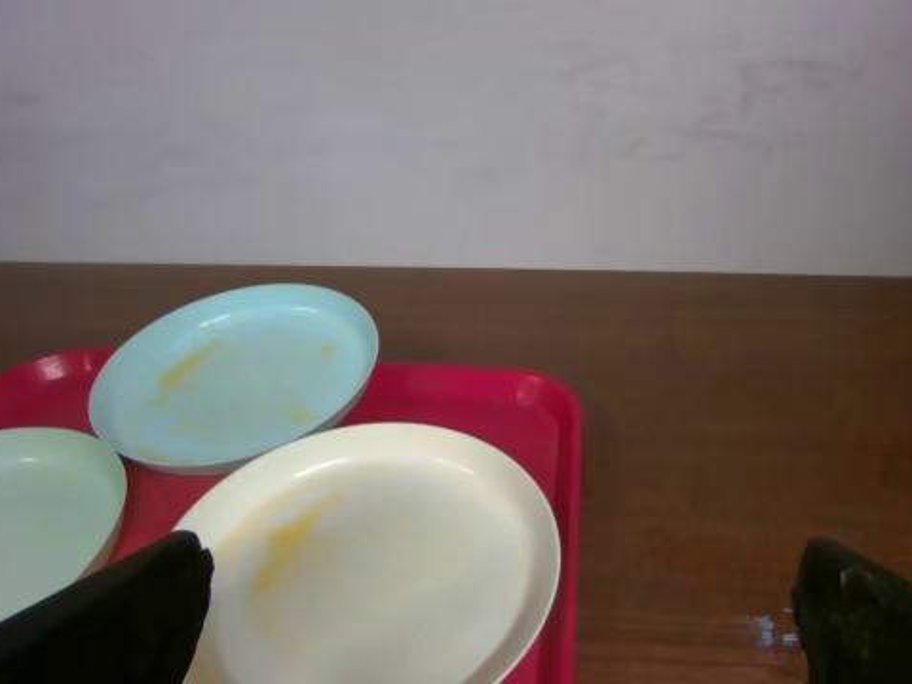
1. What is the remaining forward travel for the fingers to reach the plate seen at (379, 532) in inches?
7.0 inches or so.
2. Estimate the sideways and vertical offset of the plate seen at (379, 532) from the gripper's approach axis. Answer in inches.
To center the plate seen at (379, 532) on the tool axis, the gripper moves 2.5 inches to the left and 6.1 inches down.
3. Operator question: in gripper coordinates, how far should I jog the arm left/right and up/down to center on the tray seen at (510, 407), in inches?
To center the tray seen at (510, 407) on the tool axis, the gripper moves 0.2 inches to the right and 5.7 inches down.
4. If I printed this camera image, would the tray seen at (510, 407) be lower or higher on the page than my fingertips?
The tray seen at (510, 407) is higher in the camera image.
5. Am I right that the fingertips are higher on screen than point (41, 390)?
No.
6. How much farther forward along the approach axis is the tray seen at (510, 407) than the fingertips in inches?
11.5 inches in the pointing direction.
